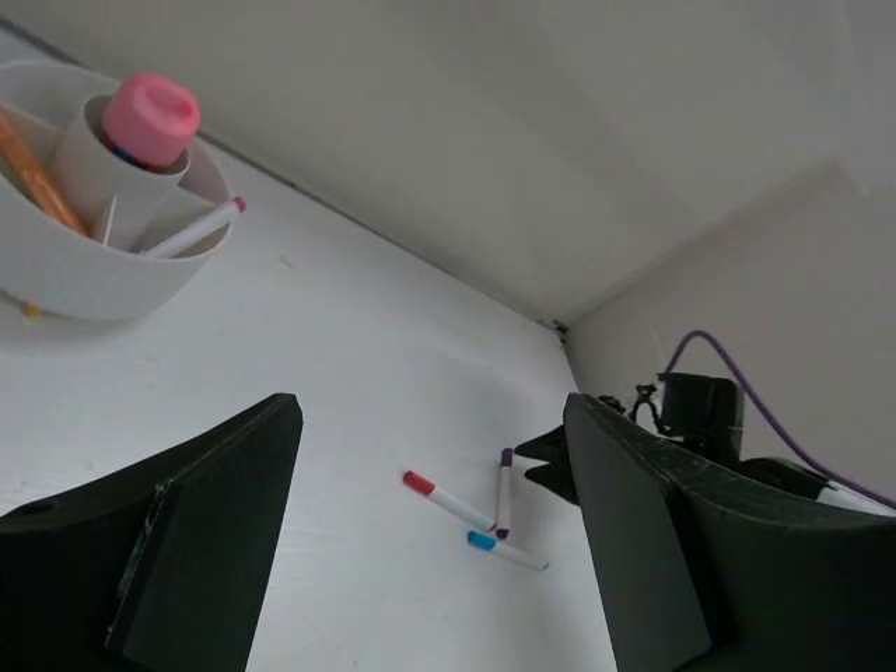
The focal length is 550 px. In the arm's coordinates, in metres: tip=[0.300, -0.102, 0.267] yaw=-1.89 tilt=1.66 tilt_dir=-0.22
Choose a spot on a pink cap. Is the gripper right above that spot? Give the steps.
Pink cap: at (150, 118)
Spot straight below the gripper: (74, 640)
Gap right in the picture ~ -0.113 m, after correcting for the viewing angle (in raw pixels, the point is right of the landing spot)
Gap up in the picture ~ 0.201 m
Picture right, in the arm's axes = (cos(yaw), sin(yaw)) = (cos(-1.89), sin(-1.89)) = (-0.314, -0.949)
Picture up, in the arm's axes = (-sin(yaw), cos(yaw)) = (0.949, -0.314)
Move = gap right * picture right + gap up * picture up = -0.113 * (-0.314, -0.949) + 0.201 * (0.949, -0.314) = (0.226, 0.044) m
New position = tip + move = (0.300, -0.102) + (0.226, 0.044) = (0.526, -0.058) m
Distance to move = sqrt(0.226**2 + 0.044**2) = 0.230 m
Lined up (within 0.02 m)? 0.230 >= 0.02, so no
